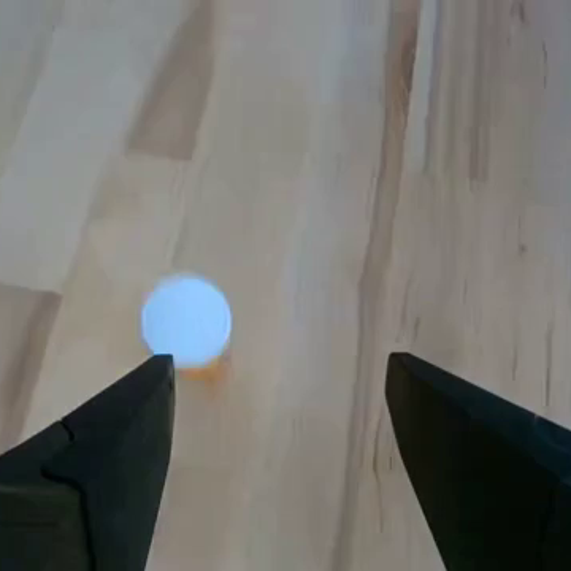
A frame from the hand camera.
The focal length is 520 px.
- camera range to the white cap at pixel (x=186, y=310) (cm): 14.9
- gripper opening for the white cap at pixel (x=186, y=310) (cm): 2.5
